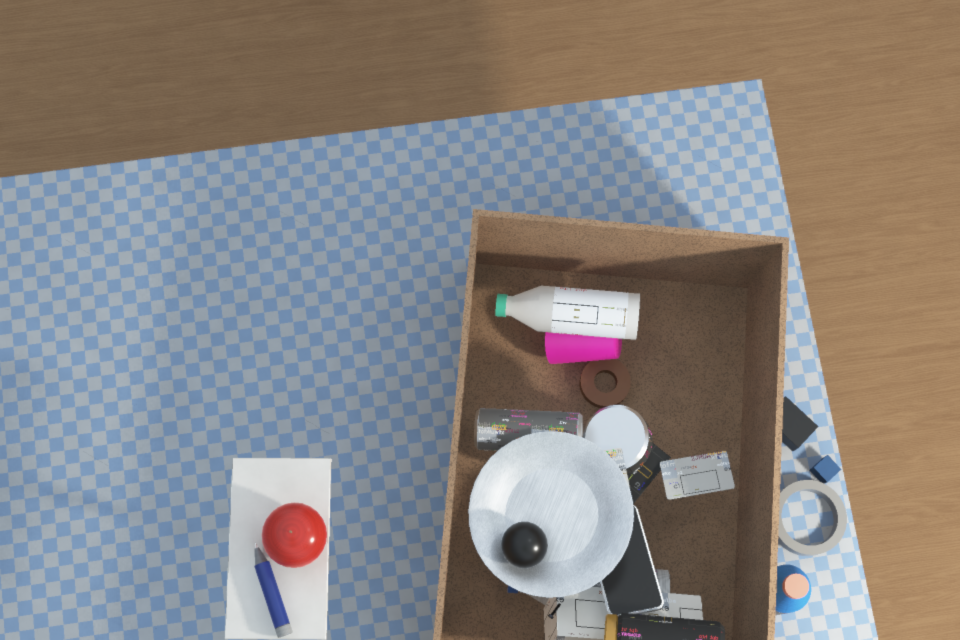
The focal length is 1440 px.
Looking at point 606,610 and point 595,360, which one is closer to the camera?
point 606,610

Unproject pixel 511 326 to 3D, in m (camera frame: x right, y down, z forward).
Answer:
(0.044, 0.009, 2.000)

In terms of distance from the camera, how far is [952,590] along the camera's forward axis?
2.589 metres

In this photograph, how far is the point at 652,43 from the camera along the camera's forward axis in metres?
2.832

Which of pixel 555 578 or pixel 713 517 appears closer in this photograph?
pixel 555 578

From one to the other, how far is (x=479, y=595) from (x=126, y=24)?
1479 mm

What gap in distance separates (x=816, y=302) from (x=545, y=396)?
3.034 feet

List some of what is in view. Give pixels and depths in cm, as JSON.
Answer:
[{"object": "ball", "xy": [524, 544], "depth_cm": 172.2}, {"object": "can", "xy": [621, 434], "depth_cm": 181.8}]

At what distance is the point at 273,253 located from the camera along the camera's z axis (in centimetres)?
202.1

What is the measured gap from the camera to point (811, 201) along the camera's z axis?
2.760m

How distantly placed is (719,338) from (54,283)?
0.929 metres

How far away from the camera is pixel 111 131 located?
276.1 centimetres

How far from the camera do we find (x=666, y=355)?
199.5 cm

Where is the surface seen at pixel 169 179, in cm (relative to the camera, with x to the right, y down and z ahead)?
(-44.1, -20.0, 204.3)

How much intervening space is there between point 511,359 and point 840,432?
92.3 cm

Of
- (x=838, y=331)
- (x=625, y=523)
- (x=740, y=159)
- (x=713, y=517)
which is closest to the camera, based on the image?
(x=625, y=523)

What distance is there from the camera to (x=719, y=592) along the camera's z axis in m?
1.919

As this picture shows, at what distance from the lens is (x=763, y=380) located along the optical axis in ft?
6.077
